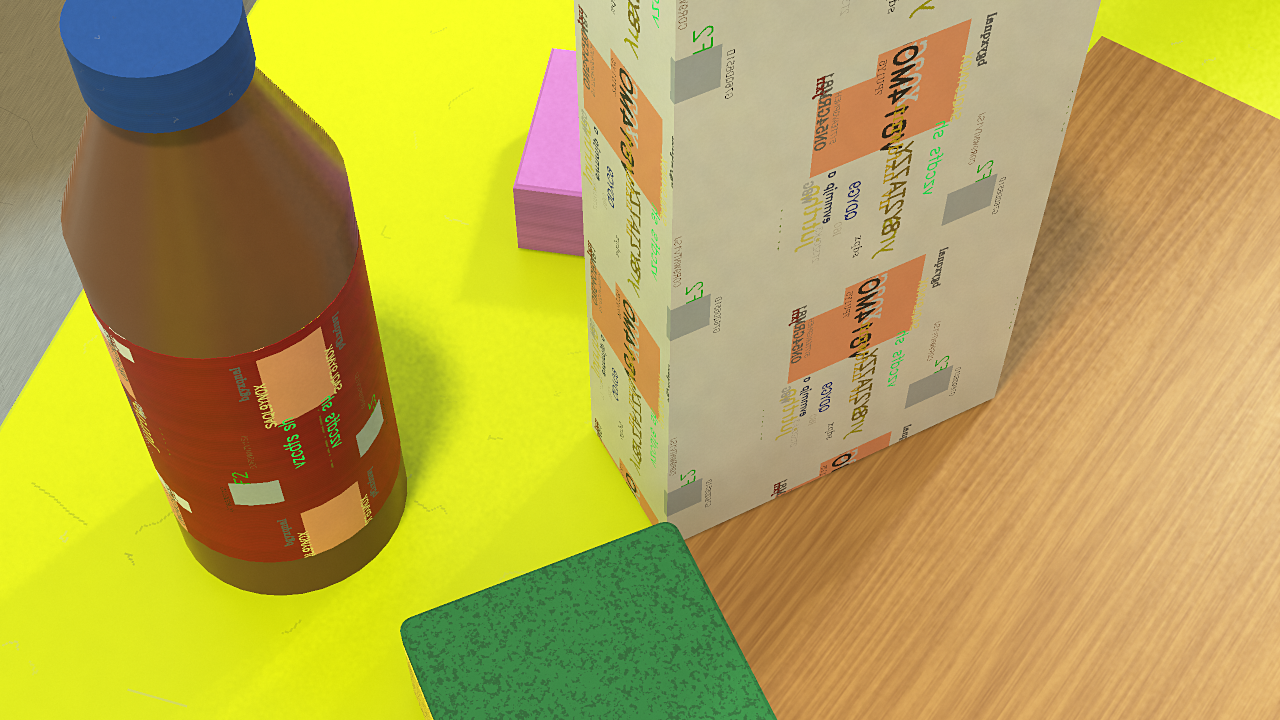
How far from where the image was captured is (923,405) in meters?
0.426

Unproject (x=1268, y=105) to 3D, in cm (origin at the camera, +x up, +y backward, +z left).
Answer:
(6.9, -49.9, -17.0)

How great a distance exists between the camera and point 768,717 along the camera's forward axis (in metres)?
0.362

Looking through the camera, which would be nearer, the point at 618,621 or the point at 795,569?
the point at 618,621

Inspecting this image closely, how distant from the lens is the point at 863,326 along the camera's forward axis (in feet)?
1.264

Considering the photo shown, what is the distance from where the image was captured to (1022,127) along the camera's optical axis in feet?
1.173

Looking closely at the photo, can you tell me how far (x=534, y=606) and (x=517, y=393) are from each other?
80 millimetres

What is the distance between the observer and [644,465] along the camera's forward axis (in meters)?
0.407

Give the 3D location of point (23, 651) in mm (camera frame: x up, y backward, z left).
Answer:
(-64, -404, 135)

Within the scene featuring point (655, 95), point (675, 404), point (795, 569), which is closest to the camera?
point (655, 95)

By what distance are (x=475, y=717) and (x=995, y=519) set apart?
13.3 centimetres

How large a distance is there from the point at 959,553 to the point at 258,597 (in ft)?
0.518

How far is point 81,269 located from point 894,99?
14.9 cm

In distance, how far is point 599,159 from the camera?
0.350m

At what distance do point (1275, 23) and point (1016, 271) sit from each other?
0.170 metres

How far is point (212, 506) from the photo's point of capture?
15.10 inches

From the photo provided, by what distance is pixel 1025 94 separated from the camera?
349 millimetres

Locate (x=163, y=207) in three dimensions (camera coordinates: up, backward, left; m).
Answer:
(0.026, -0.317, 0.082)

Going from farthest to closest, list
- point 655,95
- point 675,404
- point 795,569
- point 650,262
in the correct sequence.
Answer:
point 795,569, point 675,404, point 650,262, point 655,95

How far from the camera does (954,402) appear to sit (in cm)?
43.3

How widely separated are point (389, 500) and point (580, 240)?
0.090 metres

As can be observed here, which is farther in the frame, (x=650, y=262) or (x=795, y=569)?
(x=795, y=569)
